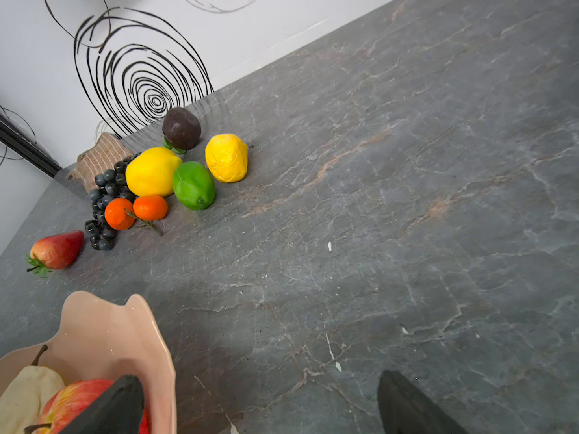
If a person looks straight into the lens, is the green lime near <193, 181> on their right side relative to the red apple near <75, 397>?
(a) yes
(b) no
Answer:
(b)
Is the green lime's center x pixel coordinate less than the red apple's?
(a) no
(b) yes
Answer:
(a)
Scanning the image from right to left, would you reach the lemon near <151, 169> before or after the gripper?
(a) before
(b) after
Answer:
(b)
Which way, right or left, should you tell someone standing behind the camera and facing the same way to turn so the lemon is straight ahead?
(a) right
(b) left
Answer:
(b)
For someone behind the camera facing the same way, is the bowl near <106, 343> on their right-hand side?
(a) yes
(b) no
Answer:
(b)
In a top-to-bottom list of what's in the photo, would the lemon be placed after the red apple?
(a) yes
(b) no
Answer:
(b)
